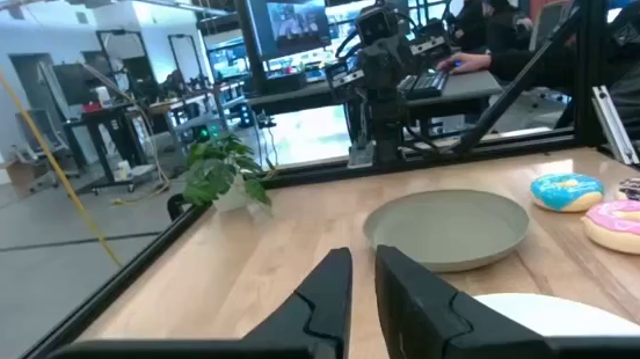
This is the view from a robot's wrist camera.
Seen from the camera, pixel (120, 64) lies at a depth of 419 cm.
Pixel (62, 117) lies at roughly 416 cm from the camera.
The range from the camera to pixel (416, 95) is 112 cm.
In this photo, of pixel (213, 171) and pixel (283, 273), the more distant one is pixel (213, 171).
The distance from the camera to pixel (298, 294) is 7 cm.
